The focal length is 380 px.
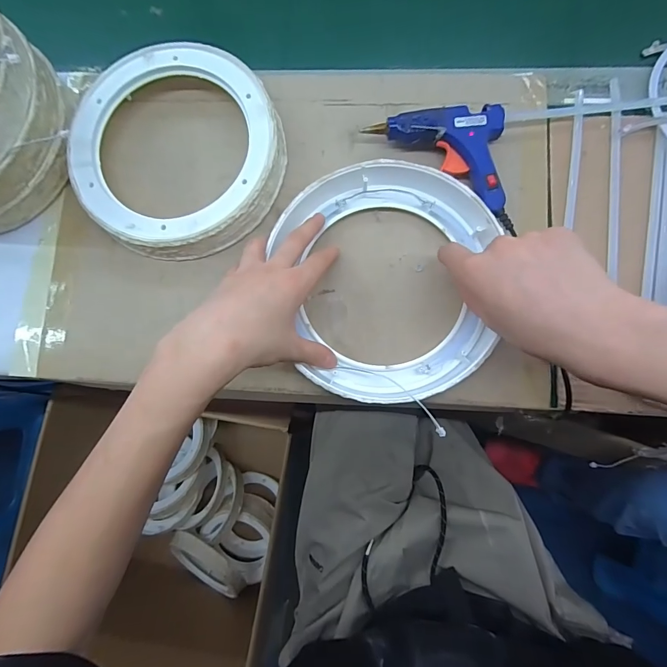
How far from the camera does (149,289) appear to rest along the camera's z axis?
38.0cm

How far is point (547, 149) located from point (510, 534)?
38.9 centimetres

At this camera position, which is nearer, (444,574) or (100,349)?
(100,349)

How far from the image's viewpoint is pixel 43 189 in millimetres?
377

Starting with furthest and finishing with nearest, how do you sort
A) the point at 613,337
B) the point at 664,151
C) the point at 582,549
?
the point at 582,549 → the point at 664,151 → the point at 613,337

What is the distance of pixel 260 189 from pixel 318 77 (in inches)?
5.90

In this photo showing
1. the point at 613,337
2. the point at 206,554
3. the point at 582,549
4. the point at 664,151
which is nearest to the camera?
the point at 613,337

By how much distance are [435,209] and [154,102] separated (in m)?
0.325

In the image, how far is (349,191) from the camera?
1.217 ft

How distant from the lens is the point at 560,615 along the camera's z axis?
1.270 feet

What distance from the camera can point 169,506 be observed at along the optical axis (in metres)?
0.926

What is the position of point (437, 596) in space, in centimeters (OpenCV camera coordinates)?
(11.0, 28.0, 40.6)

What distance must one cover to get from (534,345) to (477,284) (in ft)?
0.187

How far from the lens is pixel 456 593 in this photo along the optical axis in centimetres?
39.4

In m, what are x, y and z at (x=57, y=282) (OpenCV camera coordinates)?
(-0.290, -0.053, 0.389)

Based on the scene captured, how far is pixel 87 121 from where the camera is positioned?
369 millimetres

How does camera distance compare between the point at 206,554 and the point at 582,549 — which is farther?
the point at 582,549

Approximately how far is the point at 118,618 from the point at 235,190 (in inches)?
39.42

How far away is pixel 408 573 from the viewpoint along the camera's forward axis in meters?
0.421

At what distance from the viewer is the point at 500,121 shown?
0.364 m

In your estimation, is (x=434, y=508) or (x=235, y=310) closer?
(x=235, y=310)

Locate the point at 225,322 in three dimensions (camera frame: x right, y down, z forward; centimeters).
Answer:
(-7.2, -0.7, 25.1)
